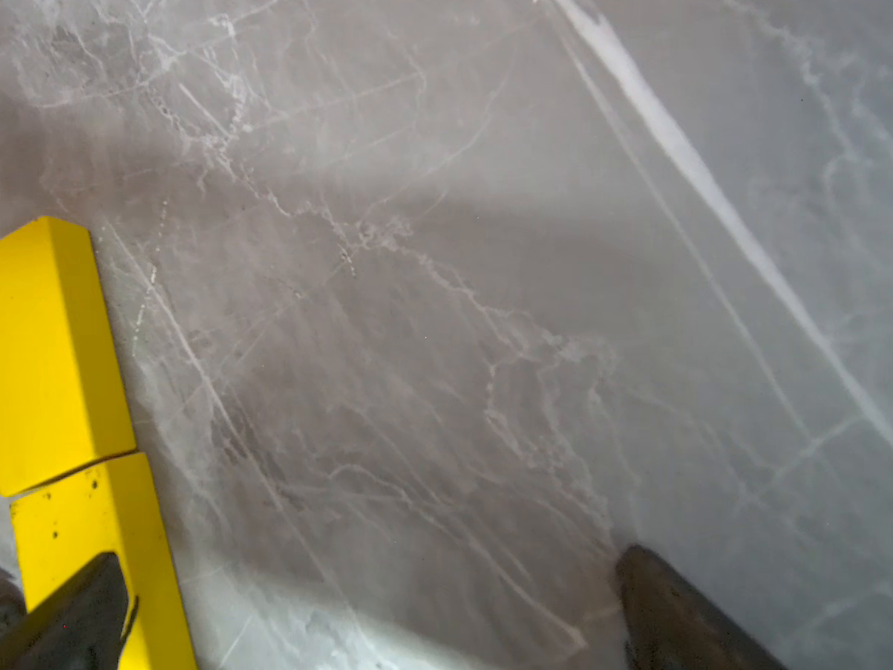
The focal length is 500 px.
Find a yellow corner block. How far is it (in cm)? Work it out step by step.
Pixel: (55, 399)
Endpoints: (15, 231), (68, 471)
Apparent size = √((68 - 15)² + (471 - 231)²) = 246 px
True size ≈ 6.1 cm
Distance from the camera = focal length · true size / apparent size = 500 · 6.1 / 246 = 12.4 cm
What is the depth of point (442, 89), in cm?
12.3
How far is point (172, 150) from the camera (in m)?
0.142
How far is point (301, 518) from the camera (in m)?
0.119
